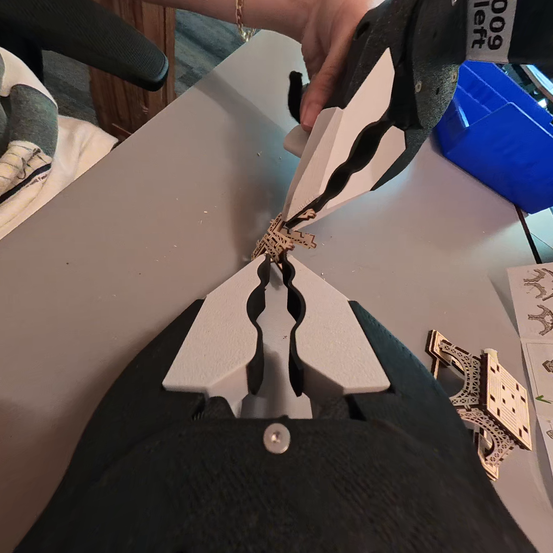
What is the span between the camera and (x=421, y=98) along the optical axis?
0.14 meters

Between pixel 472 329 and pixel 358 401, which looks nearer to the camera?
pixel 358 401

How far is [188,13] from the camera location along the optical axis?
1.58m

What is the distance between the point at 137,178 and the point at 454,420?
0.21 m

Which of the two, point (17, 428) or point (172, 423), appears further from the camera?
point (17, 428)

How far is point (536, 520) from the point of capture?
183 millimetres

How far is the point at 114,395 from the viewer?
0.200ft

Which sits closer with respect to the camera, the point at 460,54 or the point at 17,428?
the point at 17,428

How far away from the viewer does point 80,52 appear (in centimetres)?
24.7

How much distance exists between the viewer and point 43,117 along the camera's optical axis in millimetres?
189

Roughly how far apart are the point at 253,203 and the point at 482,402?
0.23 meters

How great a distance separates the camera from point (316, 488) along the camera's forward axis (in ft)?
0.14

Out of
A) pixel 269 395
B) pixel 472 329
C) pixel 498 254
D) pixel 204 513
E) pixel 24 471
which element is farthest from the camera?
pixel 498 254

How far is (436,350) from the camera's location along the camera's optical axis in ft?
0.67

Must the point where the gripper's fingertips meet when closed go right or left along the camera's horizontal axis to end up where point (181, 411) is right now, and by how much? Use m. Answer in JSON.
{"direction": "left", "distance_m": 0.024}

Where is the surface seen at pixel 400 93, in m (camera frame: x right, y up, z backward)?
(0.078, 0.114, -0.145)

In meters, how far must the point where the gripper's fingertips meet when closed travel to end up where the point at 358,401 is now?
0.11

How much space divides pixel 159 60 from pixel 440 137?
483 millimetres

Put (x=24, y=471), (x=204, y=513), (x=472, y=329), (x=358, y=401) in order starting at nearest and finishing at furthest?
(x=204, y=513), (x=358, y=401), (x=24, y=471), (x=472, y=329)

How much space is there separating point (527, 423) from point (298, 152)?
25.5 cm

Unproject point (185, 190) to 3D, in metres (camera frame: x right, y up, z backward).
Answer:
(-0.069, 0.065, -0.176)

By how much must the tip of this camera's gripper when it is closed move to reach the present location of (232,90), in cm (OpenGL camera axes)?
(-4.8, 18.7, -9.9)

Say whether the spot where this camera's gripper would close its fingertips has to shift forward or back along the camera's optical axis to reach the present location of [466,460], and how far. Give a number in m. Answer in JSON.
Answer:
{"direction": "back", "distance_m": 0.103}

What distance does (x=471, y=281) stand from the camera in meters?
0.29

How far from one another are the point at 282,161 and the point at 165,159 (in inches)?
4.39

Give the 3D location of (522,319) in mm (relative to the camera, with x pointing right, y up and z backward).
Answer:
(298, -52, -281)

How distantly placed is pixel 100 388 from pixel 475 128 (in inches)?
22.28
